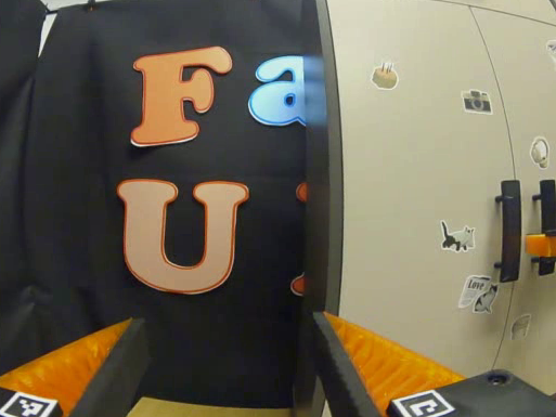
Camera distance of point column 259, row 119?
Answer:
87.0 centimetres
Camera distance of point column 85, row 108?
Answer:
81.7 centimetres
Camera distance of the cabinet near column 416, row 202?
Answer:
42.0 centimetres
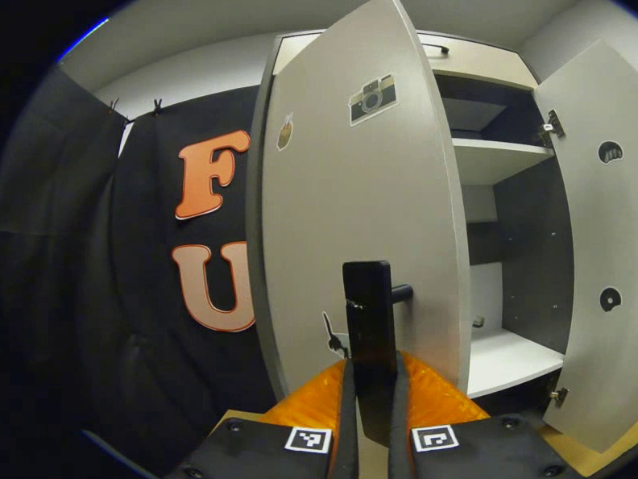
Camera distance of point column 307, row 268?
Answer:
15.0 centimetres
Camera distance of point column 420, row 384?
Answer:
8.4 centimetres
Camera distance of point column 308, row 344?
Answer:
15.2 centimetres
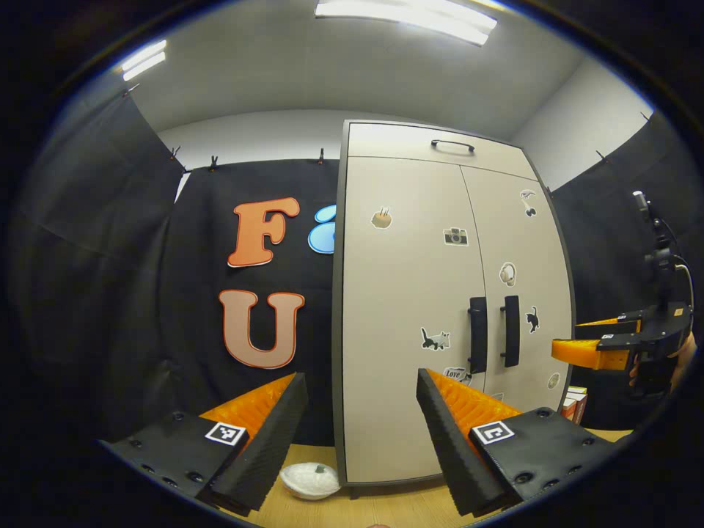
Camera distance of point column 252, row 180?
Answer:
95.3 centimetres
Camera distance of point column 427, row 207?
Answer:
43.5 centimetres
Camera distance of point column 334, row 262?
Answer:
39.9 centimetres
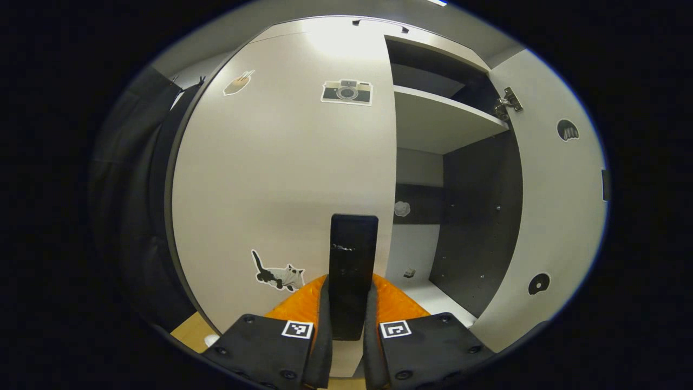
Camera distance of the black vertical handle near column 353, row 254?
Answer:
10.8 centimetres
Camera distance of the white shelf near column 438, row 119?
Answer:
25.7 centimetres
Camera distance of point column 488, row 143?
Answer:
25.4 centimetres
